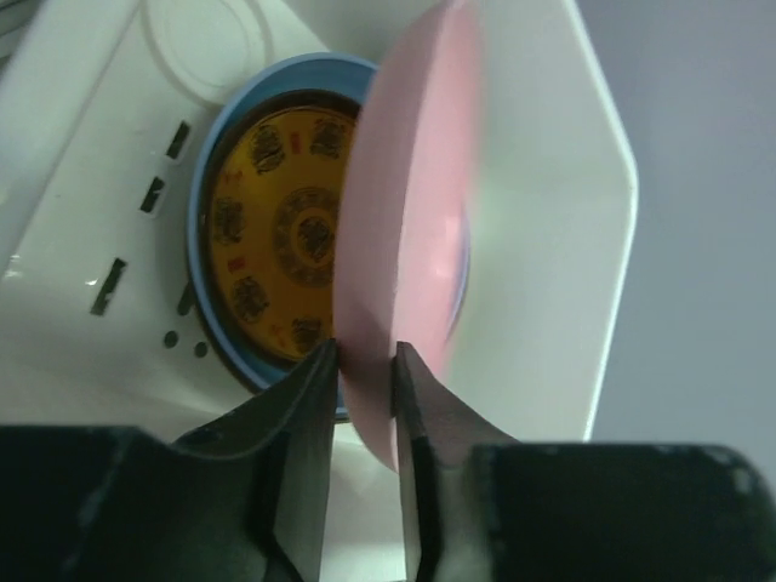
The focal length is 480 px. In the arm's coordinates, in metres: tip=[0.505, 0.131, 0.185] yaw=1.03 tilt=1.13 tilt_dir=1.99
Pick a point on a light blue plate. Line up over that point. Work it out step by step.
Light blue plate: pixel (198, 261)
Going straight down, the gripper lands at: (367, 350)
Offset right in the picture ≈ -0.001 m
Offset up in the picture ≈ 0.029 m
Picture right, in the arm's axes = (cos(yaw), sin(yaw)) = (cos(1.03), sin(1.03)) = (0.515, 0.857)
Picture up, in the arm's axes = (-sin(yaw), cos(yaw)) = (-0.857, 0.515)
Move = offset right × picture right + offset up × picture up = -0.001 × (0.515, 0.857) + 0.029 × (-0.857, 0.515) = (-0.025, 0.014) m
Goal = tip + move = (0.505, 0.131) + (-0.025, 0.014) = (0.480, 0.145) m
Distance to move = √((-0.025)² + 0.014²) = 0.029 m
Lined up to begin with (within 0.02 m)? 0.029 ≥ 0.02, so no
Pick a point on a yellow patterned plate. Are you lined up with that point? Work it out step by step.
Yellow patterned plate: pixel (285, 230)
Going straight down, the gripper lands at: (367, 350)
Offset right in the picture ≈ 0.051 m (measured in the arm's xy plane; from this camera angle, the point appears left of the landing spot)
Offset up in the picture ≈ 0.046 m
Picture right, in the arm's axes = (cos(yaw), sin(yaw)) = (cos(1.03), sin(1.03)) = (0.515, 0.857)
Picture up, in the arm's axes = (-sin(yaw), cos(yaw)) = (-0.857, 0.515)
Move = offset right × picture right + offset up × picture up = 0.051 × (0.515, 0.857) + 0.046 × (-0.857, 0.515) = (-0.013, 0.067) m
Goal = tip + move = (0.505, 0.131) + (-0.013, 0.067) = (0.492, 0.198) m
Distance to move = √((-0.013)² + 0.067²) = 0.068 m
Lined up (within 0.02 m)? 0.068 ≥ 0.02, so no
